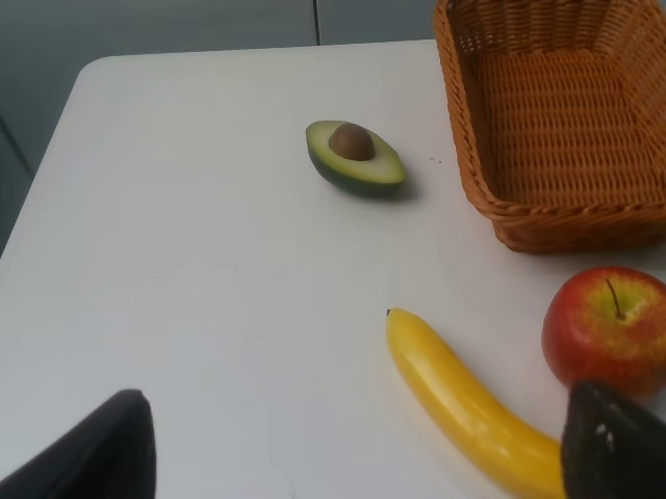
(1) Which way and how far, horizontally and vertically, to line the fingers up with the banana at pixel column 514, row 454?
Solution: The offset is 9.2 centimetres to the right and 16.0 centimetres down.
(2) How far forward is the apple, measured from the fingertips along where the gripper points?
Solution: Approximately 21.3 centimetres.
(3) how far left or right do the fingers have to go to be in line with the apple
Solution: 14.8 centimetres to the right to line up with the apple.
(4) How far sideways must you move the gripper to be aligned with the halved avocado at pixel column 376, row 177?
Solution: 2.8 centimetres to the right.
